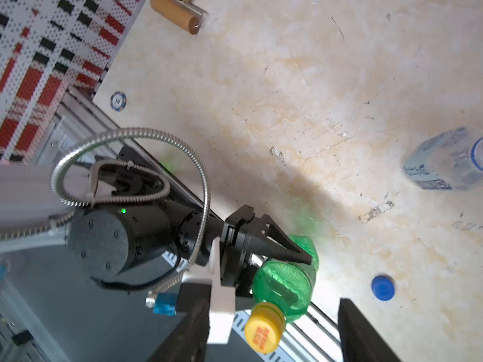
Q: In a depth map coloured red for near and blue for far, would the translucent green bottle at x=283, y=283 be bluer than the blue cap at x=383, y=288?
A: No.
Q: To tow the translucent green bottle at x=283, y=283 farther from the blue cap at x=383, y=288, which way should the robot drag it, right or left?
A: Left.
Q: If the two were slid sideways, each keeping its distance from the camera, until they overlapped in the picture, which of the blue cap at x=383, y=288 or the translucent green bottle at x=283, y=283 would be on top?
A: The translucent green bottle.
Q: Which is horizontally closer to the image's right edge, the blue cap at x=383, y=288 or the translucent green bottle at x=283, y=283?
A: The blue cap.
